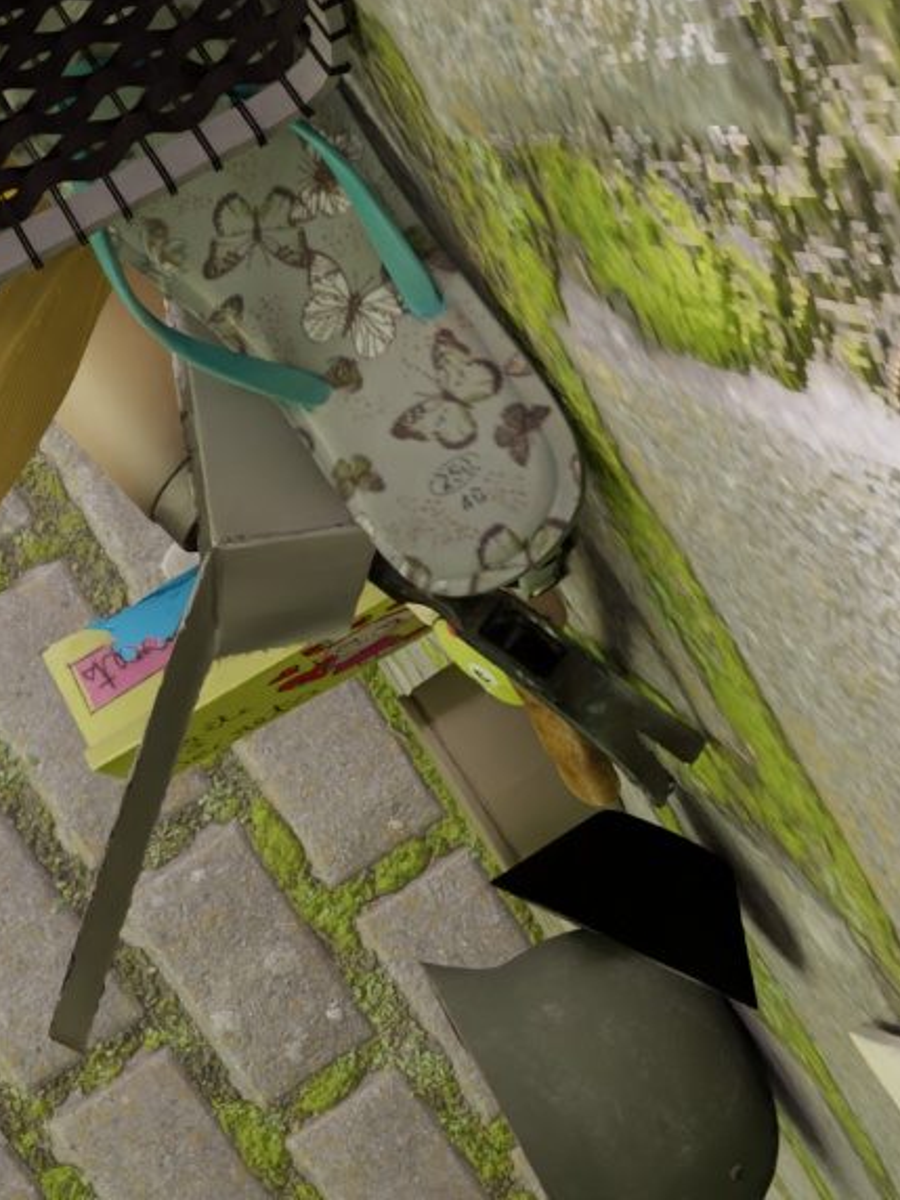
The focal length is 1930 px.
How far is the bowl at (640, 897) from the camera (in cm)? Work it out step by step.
Edges: (493, 878), (756, 1003)
Actual span ~ 12.5 cm
Apparent span = sqrt((756 - 493)**2 + (1003 - 878)**2) = 291 px
Distance from the camera = focal length * actual span / apparent span = 1930 * 12.5 / 291 = 82.9 cm
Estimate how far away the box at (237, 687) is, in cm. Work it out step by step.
Edges: (87, 765), (392, 598)
Actual span ~ 19.0 cm
Apparent span = sqrt((392 - 87)**2 + (765 - 598)**2) = 348 px
Distance from the camera = focal length * actual span / apparent span = 1930 * 19.0 / 348 = 105.4 cm
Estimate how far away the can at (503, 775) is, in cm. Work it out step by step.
Edges: (400, 659), (525, 857)
Actual span ~ 13.4 cm
Apparent span = sqrt((525 - 400)**2 + (857 - 659)**2) = 234 px
Distance from the camera = focal length * actual span / apparent span = 1930 * 13.4 / 234 = 110.5 cm
